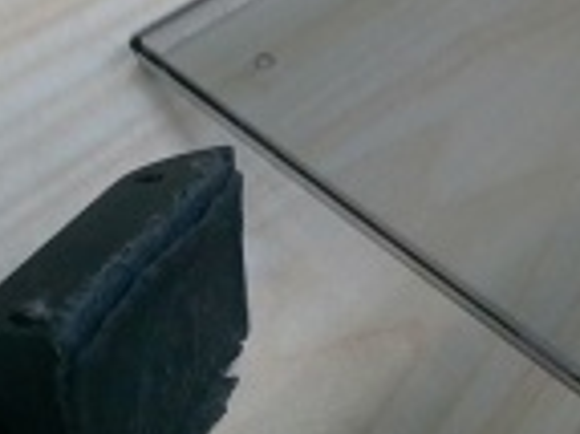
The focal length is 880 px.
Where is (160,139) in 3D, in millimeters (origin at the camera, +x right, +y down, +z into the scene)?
(-21, -13, 155)

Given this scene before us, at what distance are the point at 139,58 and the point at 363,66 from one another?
0.127ft

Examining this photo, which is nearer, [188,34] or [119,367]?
[119,367]

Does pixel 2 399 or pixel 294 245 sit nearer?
pixel 2 399

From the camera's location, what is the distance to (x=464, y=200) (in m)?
0.154

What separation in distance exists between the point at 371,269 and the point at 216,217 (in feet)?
0.194

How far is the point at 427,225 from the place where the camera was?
15.2cm

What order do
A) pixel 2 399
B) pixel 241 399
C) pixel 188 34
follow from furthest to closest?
pixel 188 34 → pixel 241 399 → pixel 2 399

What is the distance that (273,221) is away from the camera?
5.92 inches

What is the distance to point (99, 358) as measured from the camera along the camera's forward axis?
74 mm

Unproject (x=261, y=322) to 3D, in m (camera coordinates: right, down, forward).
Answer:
(-0.004, 0.016, 0.143)

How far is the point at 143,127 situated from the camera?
6.14 inches

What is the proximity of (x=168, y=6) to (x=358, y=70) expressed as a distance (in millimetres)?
36

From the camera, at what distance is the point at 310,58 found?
164mm

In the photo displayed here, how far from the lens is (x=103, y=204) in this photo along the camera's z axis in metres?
0.090

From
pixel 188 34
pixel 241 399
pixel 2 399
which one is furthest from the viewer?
pixel 188 34

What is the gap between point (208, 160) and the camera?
0.320 feet

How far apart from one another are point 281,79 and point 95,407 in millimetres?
97

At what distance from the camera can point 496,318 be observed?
145 millimetres

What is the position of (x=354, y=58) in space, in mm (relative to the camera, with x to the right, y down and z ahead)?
(12, -30, 165)

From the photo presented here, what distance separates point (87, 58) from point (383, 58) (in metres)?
0.051
